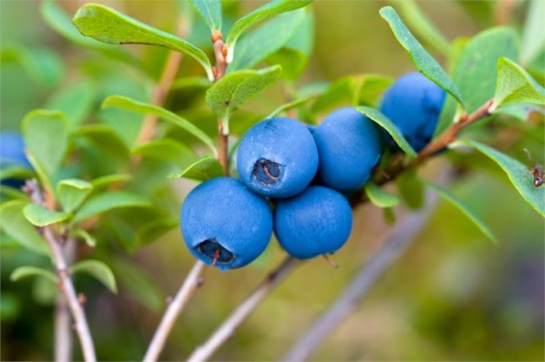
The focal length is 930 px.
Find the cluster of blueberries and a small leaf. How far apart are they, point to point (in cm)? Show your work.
Cluster of blueberries: pixel (300, 179), depth ~ 9.5 cm
Small leaf: pixel (131, 33), depth ~ 9.3 cm
Gap in the image plane ~ 2.2 cm
Depth gap = 9.5 - 9.3 = 0.2 cm
Straight-line distance = sqrt(gap in the image plane**2 + depth gap**2) = sqrt(2.2**2 + 0.2**2) = 2.2 cm
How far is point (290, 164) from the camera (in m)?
0.093
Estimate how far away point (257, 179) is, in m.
0.095
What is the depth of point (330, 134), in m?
0.099
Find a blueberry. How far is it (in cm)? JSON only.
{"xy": [226, 223], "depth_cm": 9.4}
